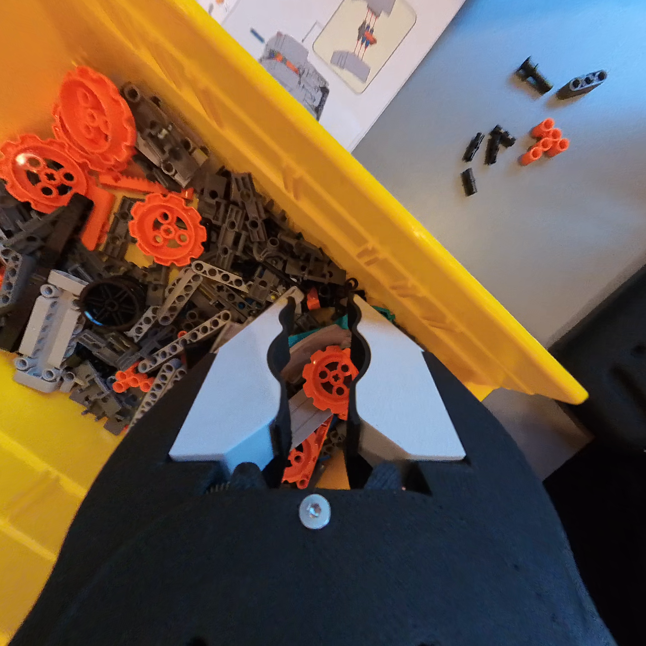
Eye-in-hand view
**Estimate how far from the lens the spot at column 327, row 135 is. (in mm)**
That's 81 mm.

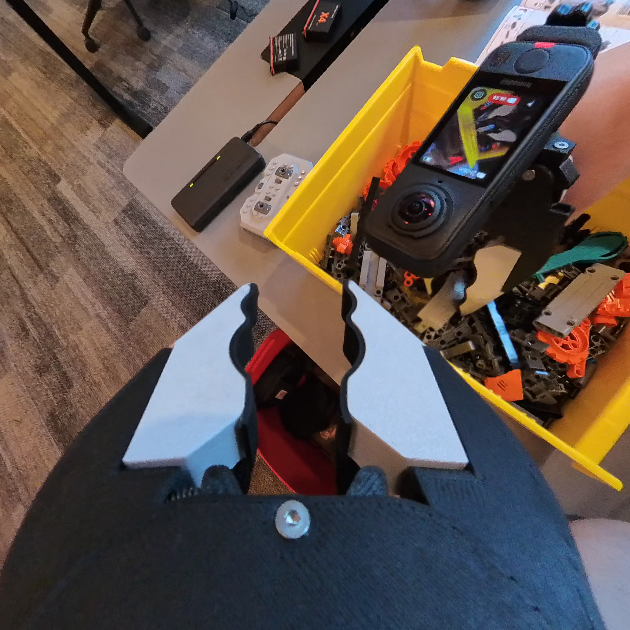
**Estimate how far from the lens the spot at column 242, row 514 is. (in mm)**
That's 51 mm.

